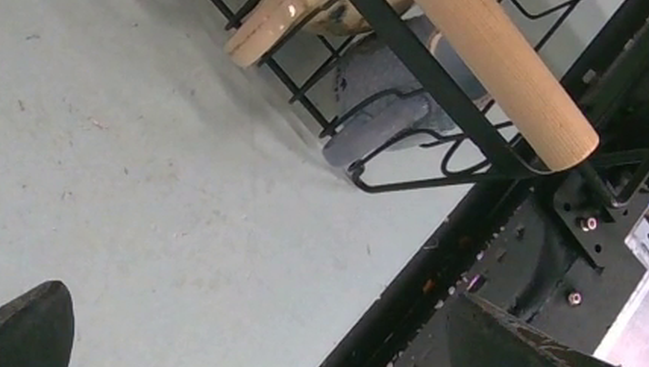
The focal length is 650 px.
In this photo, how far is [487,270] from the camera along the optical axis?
444 millimetres

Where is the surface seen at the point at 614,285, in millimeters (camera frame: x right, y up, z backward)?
(210, -76, -491)

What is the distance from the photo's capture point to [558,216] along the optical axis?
47.0cm

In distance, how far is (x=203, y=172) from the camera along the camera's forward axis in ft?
1.201

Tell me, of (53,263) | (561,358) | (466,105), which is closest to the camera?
(561,358)

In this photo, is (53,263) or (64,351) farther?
(53,263)

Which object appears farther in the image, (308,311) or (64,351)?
(308,311)

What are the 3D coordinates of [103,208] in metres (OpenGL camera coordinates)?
(-0.118, -0.013, -0.337)

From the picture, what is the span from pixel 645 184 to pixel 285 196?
0.277m

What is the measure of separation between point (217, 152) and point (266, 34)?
0.275 ft

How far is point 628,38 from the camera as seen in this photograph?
541 millimetres

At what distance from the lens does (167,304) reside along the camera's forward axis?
1.133 ft

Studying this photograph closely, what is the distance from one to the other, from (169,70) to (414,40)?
16.7cm

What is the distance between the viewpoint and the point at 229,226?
1.209 feet

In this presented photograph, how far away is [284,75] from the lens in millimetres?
384

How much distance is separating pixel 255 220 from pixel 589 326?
26.0cm

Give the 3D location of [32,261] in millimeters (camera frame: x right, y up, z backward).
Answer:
(-148, -40, -316)

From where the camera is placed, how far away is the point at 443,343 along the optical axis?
0.420 meters

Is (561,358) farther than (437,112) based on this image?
No

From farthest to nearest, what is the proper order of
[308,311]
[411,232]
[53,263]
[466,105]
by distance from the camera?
[411,232] > [308,311] > [53,263] > [466,105]

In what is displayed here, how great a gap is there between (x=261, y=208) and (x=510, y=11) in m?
0.244

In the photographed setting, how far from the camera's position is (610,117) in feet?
1.655

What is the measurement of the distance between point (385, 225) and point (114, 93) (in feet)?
0.602
